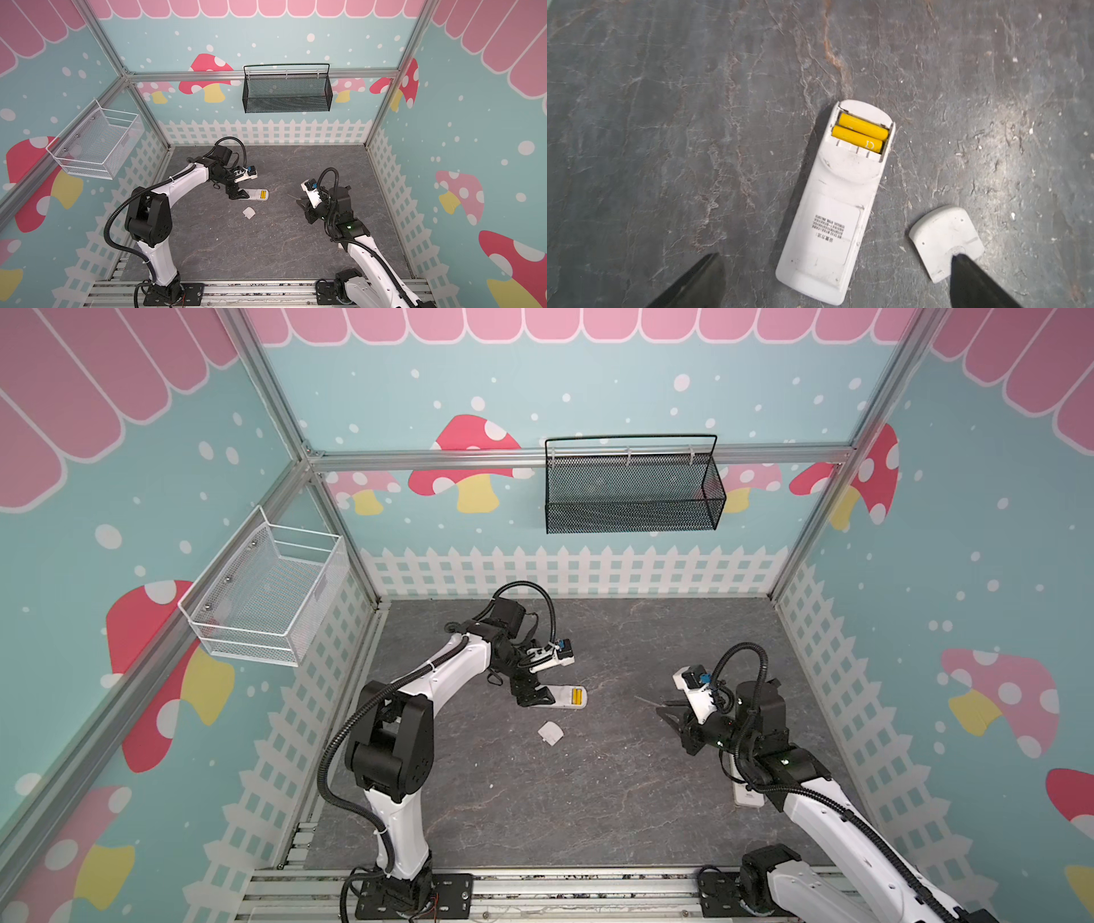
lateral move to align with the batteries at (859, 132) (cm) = right: 2.3
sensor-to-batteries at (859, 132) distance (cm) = 20.9
